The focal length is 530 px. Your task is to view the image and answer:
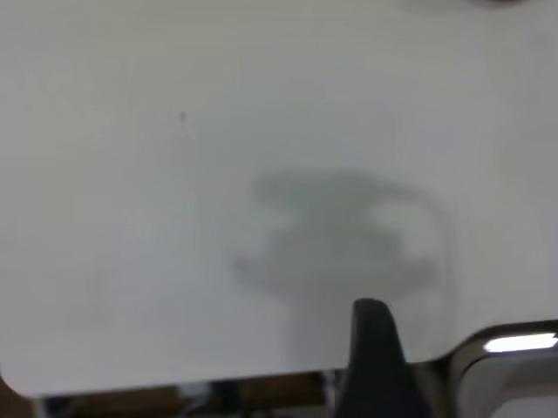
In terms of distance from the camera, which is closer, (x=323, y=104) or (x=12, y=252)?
(x=323, y=104)

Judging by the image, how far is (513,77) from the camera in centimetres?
43.5

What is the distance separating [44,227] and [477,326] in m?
0.399

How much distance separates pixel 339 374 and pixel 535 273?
0.402 m

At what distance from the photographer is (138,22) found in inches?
19.02

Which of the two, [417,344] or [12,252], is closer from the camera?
[417,344]

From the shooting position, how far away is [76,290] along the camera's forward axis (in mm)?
506

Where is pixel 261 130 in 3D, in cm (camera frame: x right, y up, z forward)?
(-2.0, 7.5, 46.9)

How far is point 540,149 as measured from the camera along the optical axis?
0.434 meters

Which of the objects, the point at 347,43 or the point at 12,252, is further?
the point at 12,252

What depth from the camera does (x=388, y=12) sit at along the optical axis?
44.9cm

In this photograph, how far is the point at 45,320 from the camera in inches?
20.21

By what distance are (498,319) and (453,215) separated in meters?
0.093

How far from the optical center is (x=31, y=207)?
50.8 cm

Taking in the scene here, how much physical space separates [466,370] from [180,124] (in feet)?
1.071

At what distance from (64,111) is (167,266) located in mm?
174

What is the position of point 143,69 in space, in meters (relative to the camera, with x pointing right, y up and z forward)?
(-0.127, 0.132, 0.484)

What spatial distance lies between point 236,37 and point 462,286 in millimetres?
289

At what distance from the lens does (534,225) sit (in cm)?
43.7

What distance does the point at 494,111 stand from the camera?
438 mm

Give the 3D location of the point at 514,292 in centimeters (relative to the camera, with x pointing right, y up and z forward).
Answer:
(18.9, -6.3, 44.2)
